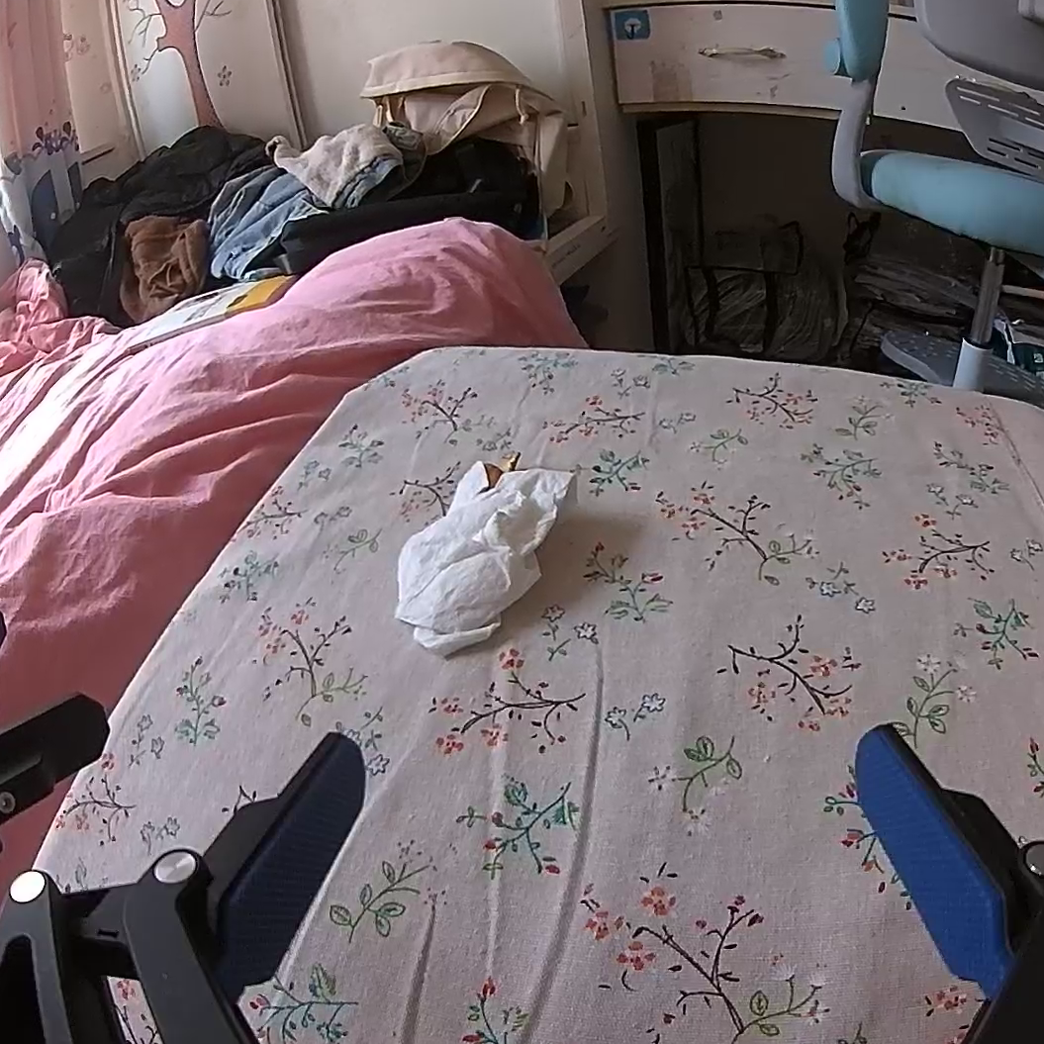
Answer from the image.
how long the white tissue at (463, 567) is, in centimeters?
10.0
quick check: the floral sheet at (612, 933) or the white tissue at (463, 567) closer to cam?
floral sheet
